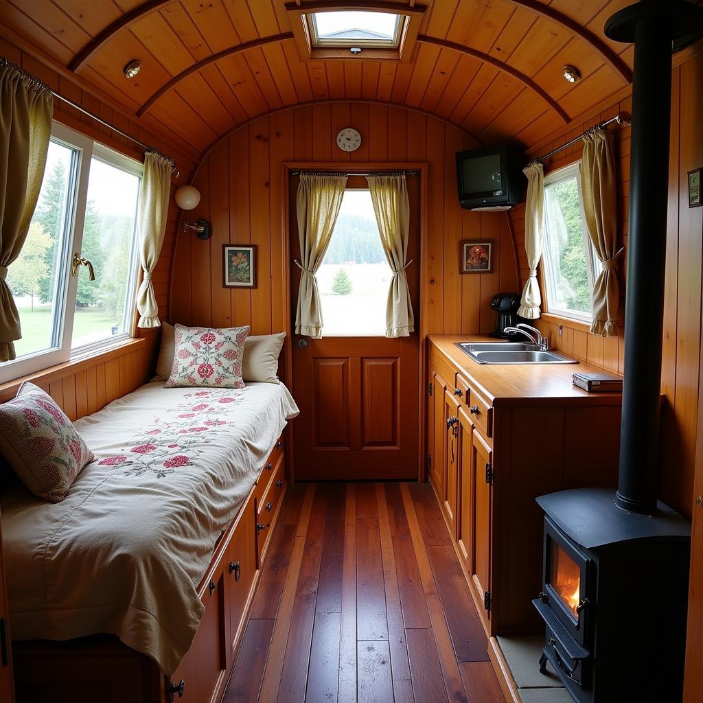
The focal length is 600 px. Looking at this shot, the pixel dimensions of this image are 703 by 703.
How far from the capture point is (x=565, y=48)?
2.59 m

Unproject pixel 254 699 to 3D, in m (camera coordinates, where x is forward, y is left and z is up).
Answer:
(2.16, 0.35, -1.24)

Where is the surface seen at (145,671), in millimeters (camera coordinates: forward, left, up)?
(1529, 522, -809)

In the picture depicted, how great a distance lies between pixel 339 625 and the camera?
263cm

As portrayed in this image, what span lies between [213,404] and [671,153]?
2385mm

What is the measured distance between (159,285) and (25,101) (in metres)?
1.92

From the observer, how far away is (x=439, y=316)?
4.30 m

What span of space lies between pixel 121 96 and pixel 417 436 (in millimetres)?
2873

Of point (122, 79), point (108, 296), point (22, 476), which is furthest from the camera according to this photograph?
point (108, 296)

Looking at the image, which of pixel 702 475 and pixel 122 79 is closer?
pixel 702 475

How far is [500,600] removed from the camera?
242 cm

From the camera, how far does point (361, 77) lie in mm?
3701

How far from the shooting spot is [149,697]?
154 centimetres

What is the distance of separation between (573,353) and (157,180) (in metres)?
2.57

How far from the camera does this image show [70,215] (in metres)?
2.80

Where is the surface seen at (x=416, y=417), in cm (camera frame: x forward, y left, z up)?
(441, -47, -48)

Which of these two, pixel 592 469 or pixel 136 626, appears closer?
pixel 136 626

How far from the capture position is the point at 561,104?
3.03 metres

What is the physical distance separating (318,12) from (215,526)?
221 centimetres

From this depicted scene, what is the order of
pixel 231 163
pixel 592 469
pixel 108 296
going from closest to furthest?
pixel 592 469
pixel 108 296
pixel 231 163

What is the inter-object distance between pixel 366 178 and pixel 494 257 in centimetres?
105

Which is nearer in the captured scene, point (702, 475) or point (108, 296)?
point (702, 475)

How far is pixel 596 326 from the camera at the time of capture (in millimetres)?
2713
